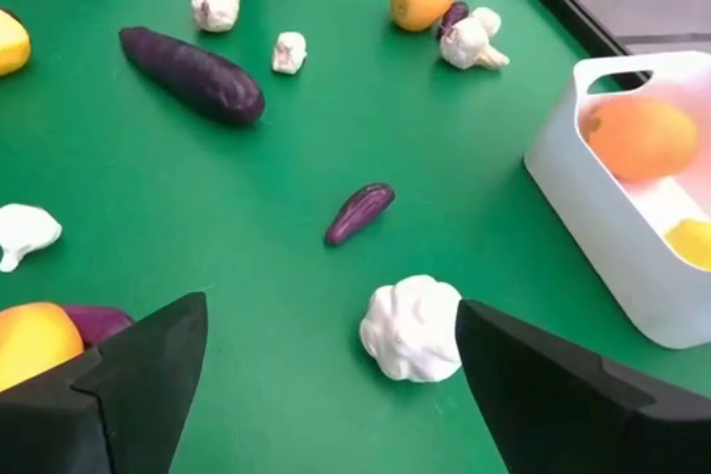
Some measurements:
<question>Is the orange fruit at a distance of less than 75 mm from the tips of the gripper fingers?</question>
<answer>no</answer>
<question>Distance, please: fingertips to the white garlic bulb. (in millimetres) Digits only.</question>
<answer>117</answer>
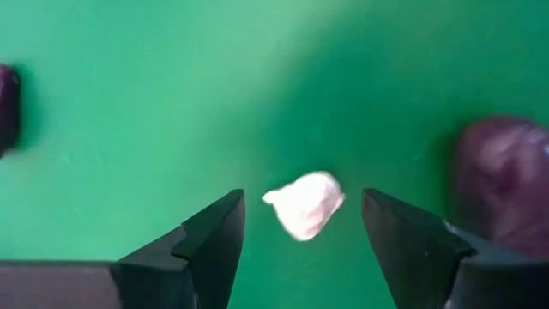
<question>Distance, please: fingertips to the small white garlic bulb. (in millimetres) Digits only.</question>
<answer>22</answer>
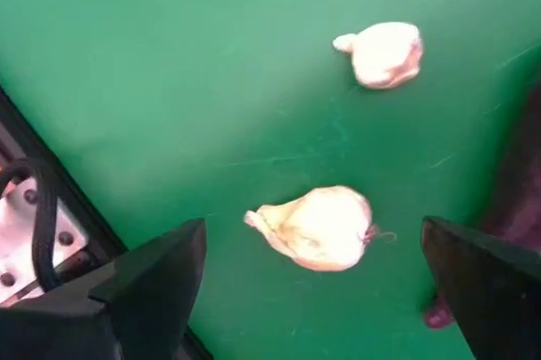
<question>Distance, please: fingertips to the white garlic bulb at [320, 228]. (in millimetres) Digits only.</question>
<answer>48</answer>
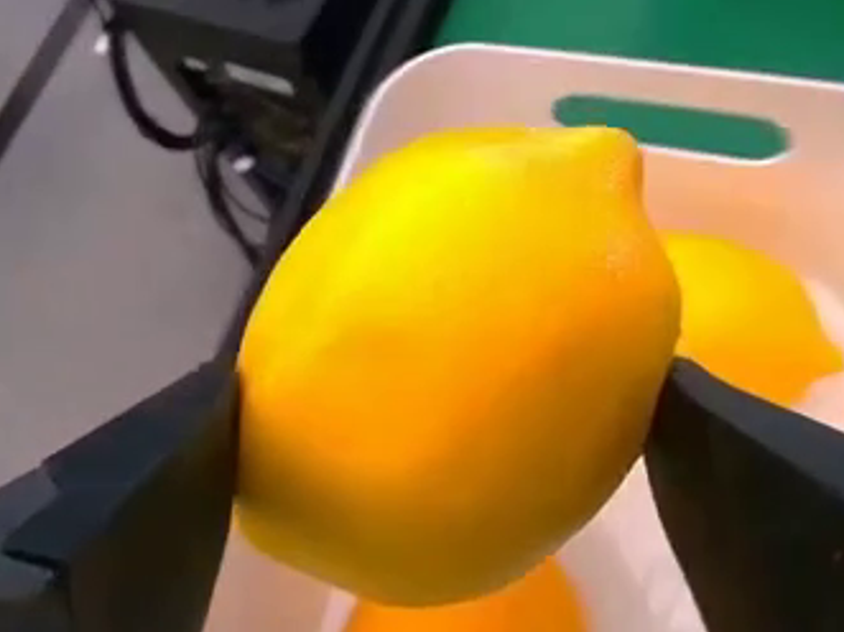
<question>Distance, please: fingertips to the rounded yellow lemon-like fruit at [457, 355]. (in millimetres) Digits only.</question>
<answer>25</answer>
